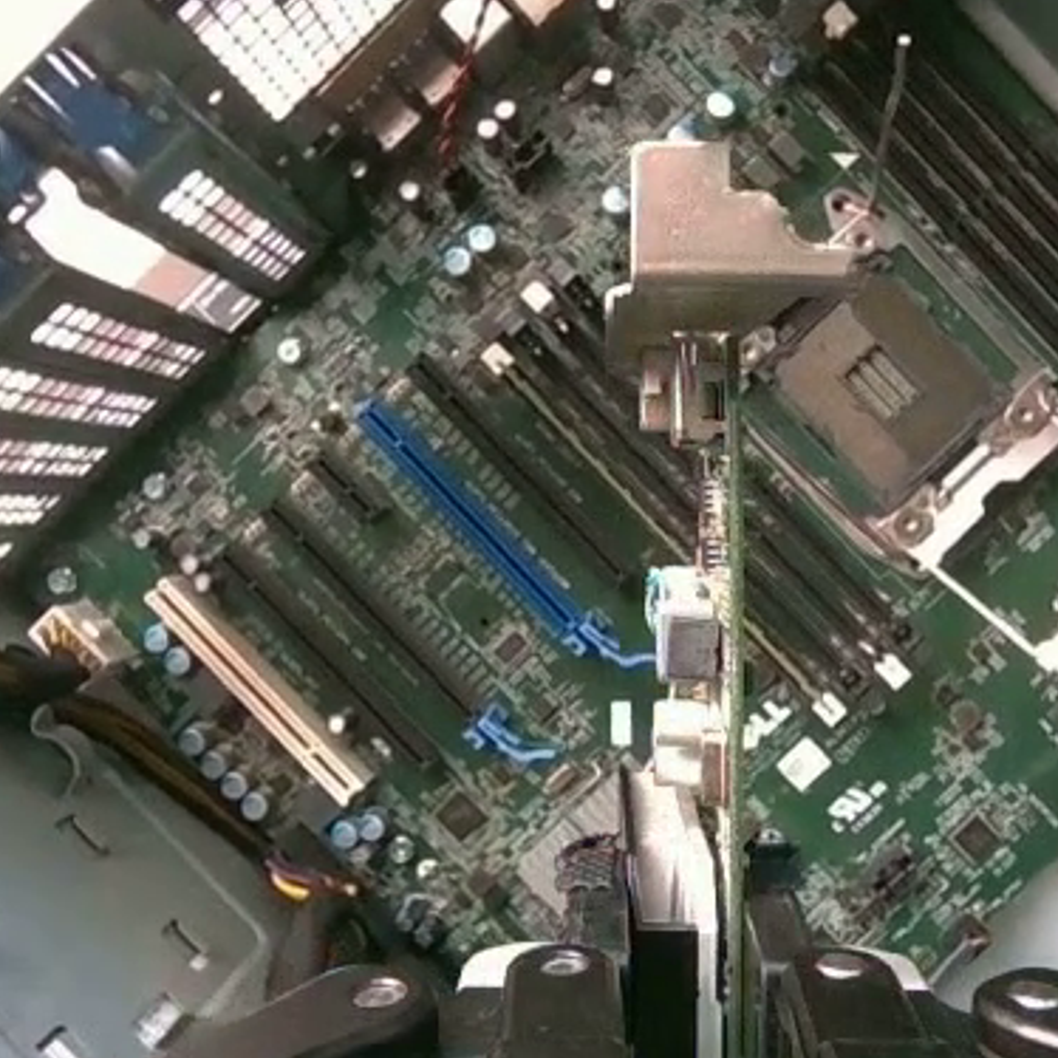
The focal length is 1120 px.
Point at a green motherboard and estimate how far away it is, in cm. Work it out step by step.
Position in the image: (923, 759)
Edge pixels: (377, 187), (1053, 856)
Size in the image = √((1053 - 377)² + (856 - 187)²) = 951 px
True size ≈ 28.8 cm
Depth = focal length · true size / size in the image = 1120 · 28.8 / 951 = 33.9 cm
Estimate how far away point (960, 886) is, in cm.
34.1
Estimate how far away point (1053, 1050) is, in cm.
9.7
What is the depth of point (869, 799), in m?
0.340
